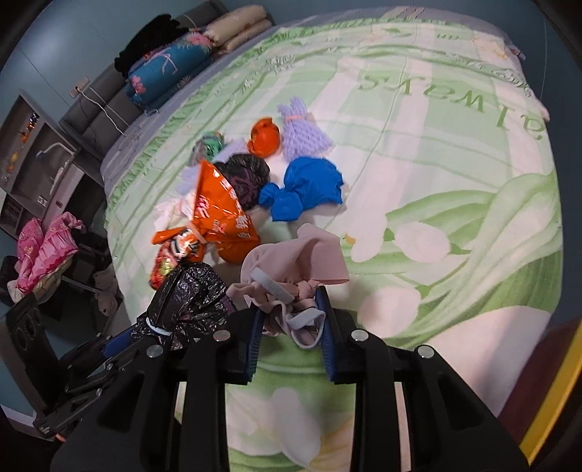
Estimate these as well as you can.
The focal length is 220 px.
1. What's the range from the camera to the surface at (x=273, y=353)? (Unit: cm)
It's about 17.8 cm away.
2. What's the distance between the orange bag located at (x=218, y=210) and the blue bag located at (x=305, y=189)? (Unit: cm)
Approximately 8.7 cm.
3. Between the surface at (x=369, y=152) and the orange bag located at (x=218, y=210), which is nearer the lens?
That's the orange bag located at (x=218, y=210).
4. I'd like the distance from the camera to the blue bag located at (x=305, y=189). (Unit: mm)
The depth is 216 mm.
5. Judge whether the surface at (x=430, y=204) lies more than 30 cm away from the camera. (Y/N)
N.
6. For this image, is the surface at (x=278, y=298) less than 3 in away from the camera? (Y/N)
N.
